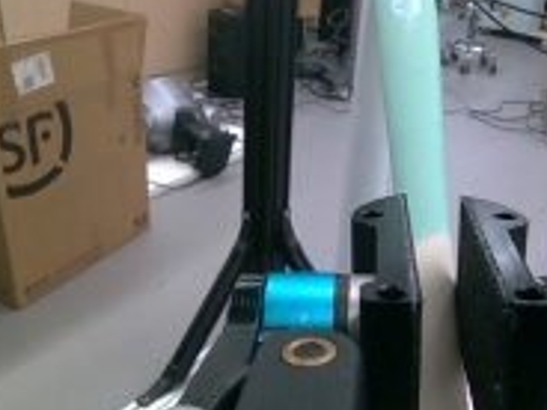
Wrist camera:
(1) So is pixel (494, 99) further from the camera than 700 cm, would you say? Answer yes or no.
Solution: No
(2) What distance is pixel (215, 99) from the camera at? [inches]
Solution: 124 in
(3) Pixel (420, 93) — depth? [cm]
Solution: 13 cm
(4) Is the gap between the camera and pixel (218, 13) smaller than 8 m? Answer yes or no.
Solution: Yes
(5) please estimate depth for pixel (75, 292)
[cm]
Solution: 184 cm
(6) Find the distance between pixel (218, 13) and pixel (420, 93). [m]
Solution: 3.24 m
